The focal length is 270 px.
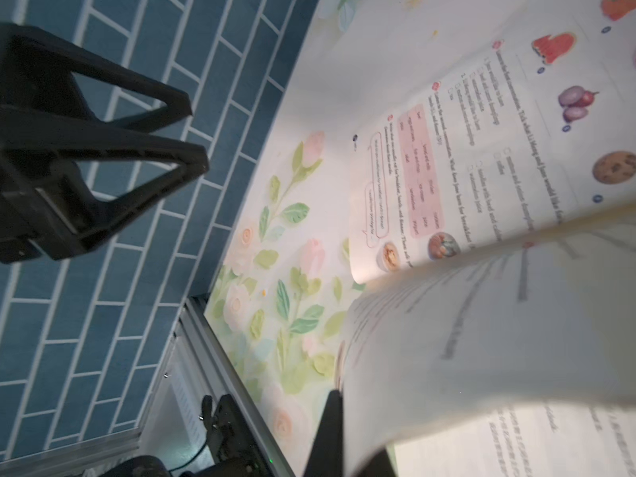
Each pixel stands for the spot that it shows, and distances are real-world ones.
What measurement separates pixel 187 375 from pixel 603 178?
55.6 cm

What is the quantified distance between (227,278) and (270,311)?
5.07 inches

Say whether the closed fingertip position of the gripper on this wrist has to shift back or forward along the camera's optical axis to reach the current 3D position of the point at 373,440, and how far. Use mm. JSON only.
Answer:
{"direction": "back", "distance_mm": 25}

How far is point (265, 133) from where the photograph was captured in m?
0.481

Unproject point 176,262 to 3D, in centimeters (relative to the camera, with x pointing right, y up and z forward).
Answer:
(-23.8, -4.0, 47.7)

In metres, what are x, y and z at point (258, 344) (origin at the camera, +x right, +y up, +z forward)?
(-0.076, -0.128, 0.351)

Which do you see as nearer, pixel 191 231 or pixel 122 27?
pixel 122 27

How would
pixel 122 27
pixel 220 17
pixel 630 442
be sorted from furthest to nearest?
1. pixel 220 17
2. pixel 122 27
3. pixel 630 442

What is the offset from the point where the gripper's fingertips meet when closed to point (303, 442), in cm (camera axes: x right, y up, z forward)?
(-2.2, -13.8, 17.3)

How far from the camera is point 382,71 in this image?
0.286 m

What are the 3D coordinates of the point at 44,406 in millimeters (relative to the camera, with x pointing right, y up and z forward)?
(-419, -241, 443)

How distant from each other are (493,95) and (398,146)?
8.1 cm

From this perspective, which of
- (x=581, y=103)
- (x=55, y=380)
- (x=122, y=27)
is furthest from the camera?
(x=55, y=380)

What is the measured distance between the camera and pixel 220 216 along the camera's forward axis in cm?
48.9

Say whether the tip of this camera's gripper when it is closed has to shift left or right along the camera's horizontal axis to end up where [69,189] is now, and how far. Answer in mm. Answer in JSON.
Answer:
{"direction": "left", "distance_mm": 112}

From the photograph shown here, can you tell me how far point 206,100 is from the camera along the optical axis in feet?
1.354

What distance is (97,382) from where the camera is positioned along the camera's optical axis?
477 mm

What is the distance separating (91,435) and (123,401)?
0.072 metres

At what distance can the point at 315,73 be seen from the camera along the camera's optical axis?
37.3 centimetres

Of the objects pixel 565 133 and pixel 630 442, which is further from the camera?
pixel 565 133

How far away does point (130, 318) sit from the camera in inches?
18.44

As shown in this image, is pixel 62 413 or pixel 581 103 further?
pixel 62 413

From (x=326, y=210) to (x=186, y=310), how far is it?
1.168 feet

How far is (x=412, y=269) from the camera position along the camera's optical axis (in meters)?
0.208

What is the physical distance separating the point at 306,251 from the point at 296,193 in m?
0.078

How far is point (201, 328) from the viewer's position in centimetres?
45.8

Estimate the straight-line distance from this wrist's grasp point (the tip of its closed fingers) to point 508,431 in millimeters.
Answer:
123
